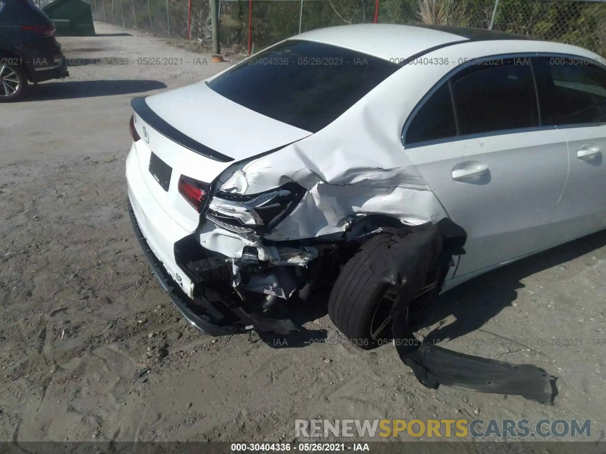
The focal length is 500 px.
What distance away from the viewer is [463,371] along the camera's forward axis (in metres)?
2.91

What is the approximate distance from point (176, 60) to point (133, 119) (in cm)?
1134

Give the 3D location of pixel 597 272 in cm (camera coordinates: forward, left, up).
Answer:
(404, -238, -37)

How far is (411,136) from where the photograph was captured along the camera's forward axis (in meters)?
2.87

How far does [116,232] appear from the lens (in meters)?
4.14

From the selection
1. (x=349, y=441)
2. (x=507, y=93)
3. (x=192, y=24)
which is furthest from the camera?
(x=192, y=24)

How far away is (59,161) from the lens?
18.6 ft

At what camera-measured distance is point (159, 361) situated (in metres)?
2.90

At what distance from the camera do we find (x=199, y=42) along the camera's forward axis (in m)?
17.9

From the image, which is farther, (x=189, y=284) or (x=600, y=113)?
(x=600, y=113)

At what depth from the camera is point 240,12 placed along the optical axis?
15.6m

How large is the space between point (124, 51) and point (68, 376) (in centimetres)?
1523

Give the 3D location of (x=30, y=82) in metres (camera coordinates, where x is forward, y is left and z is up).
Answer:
(9.12, 4.96, 2.64)

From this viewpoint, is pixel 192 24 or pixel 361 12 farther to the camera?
pixel 192 24

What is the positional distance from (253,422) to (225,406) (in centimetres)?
18

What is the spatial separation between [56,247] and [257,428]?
2314 millimetres

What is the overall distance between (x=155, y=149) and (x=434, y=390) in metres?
2.11

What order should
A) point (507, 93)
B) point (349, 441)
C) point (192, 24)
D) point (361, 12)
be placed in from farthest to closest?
point (192, 24), point (361, 12), point (507, 93), point (349, 441)

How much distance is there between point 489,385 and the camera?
9.29 ft

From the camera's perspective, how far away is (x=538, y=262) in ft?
13.7

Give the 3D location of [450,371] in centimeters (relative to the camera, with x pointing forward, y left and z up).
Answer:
(291, -85, -84)

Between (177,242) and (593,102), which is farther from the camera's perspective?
(593,102)

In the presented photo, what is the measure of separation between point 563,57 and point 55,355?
12.8 feet
